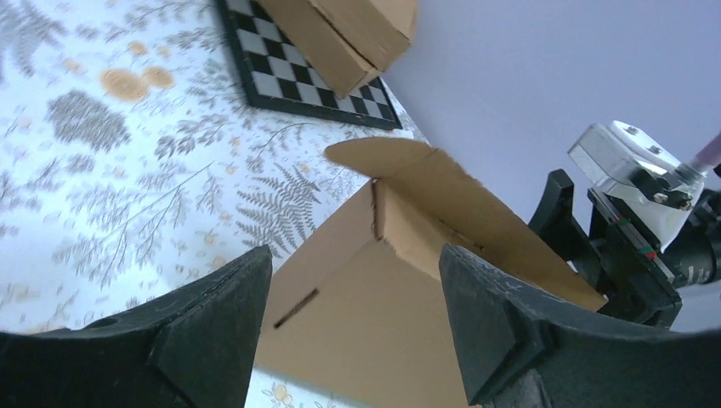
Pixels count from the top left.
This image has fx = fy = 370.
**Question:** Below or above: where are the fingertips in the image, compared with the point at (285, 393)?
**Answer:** above

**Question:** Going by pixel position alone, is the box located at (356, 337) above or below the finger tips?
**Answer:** below

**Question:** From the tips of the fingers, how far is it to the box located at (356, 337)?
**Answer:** around 147 millimeters

